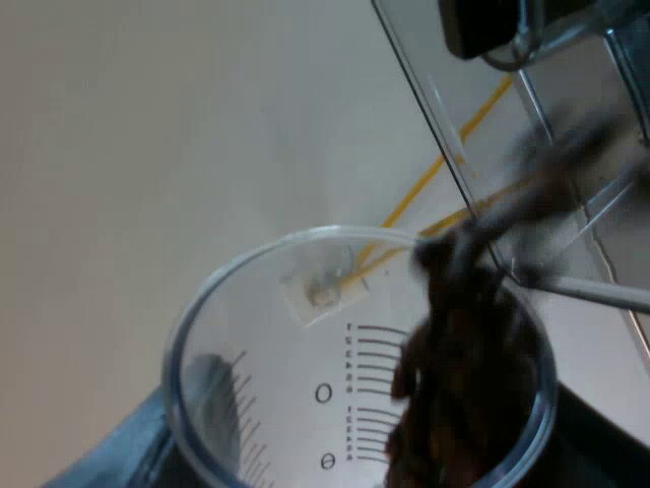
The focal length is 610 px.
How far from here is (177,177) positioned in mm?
803

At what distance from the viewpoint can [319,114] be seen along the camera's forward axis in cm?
82.3

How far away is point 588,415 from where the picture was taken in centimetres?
8.8

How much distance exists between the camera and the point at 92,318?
0.806 m

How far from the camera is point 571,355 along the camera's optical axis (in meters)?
0.861

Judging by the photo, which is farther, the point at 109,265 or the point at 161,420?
the point at 109,265

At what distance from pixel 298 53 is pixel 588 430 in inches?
31.33

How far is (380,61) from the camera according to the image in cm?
82.6

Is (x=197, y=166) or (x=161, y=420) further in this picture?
(x=197, y=166)

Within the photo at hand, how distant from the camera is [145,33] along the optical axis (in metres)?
0.789

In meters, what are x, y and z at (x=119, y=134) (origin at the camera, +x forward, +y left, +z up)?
(0.791, 0.273, 0.159)

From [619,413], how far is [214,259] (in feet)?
1.966

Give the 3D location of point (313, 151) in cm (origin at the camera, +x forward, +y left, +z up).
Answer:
(82.4, 2.7, 14.4)

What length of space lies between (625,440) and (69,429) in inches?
33.43

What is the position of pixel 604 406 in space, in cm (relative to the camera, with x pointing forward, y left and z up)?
(86.7, -37.9, -20.5)

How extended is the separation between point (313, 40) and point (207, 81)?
0.150 metres

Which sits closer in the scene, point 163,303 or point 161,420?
point 161,420

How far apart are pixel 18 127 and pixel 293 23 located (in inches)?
14.66

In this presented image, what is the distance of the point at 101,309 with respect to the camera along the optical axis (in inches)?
31.74

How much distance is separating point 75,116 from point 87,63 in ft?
0.224

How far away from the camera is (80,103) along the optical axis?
78.5 centimetres
